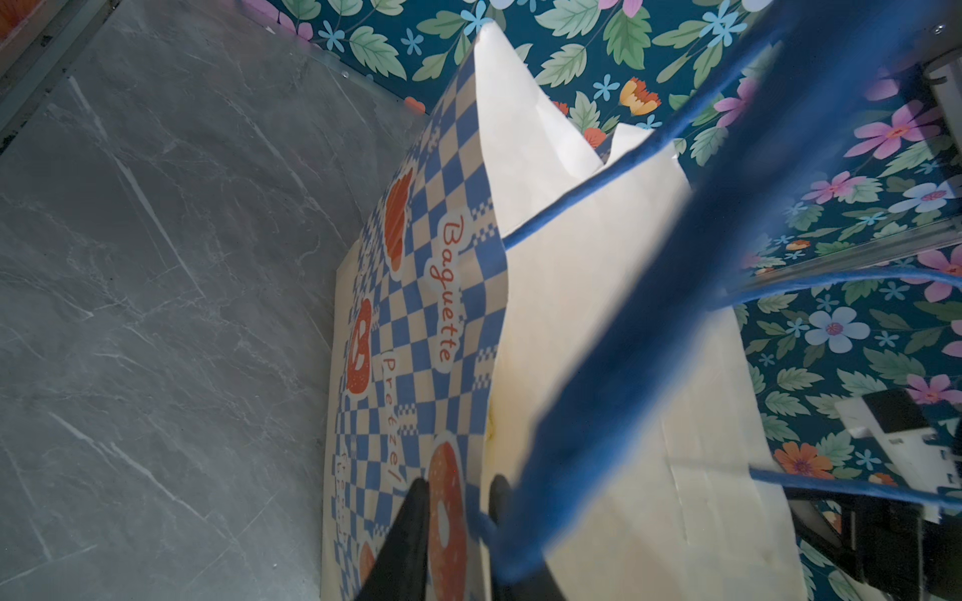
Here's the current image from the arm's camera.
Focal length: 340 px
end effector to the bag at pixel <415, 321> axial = 5.7 centimetres
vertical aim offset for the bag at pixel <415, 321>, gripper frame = 2.1 centimetres up
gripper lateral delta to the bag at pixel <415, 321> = 1.8 centimetres left
